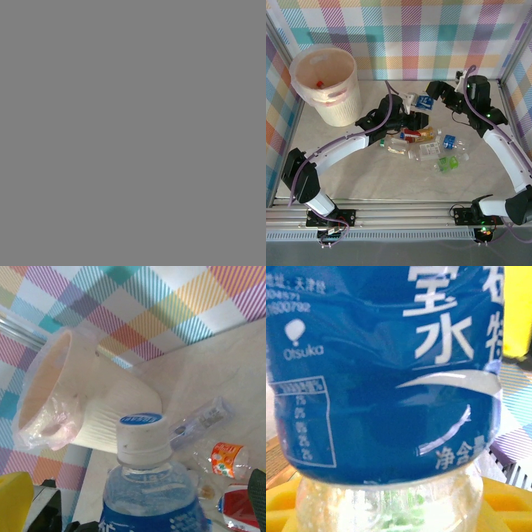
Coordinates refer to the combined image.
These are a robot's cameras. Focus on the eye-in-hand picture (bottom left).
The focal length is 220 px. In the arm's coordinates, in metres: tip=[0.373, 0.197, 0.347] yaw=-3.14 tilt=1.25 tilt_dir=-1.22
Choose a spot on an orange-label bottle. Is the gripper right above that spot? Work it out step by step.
Orange-label bottle: pixel (227, 460)
Spot straight below the gripper: (175, 491)
Gap right in the image: about -0.082 m (measured parallel to the ground, though from here the point appears right of the landing spot)
Gap up in the image: about 0.105 m
Image right, in the arm's axes = (cos(yaw), sin(yaw)) = (cos(-3.14), sin(-3.14)) = (-1.000, -0.002)
Image up, in the arm's axes = (-sin(yaw), cos(yaw)) = (0.002, -1.000)
Move = gap right * image right + gap up * image up = -0.082 * (-1.000, -0.002) + 0.105 * (0.002, -1.000) = (0.082, -0.105) m
New position = tip + move = (0.373, 0.197) + (0.082, -0.105) = (0.455, 0.092) m
Length of the move = sqrt(0.082^2 + (-0.105)^2) = 0.133 m
Lined up (within 0.02 m)? 0.133 >= 0.02, so no
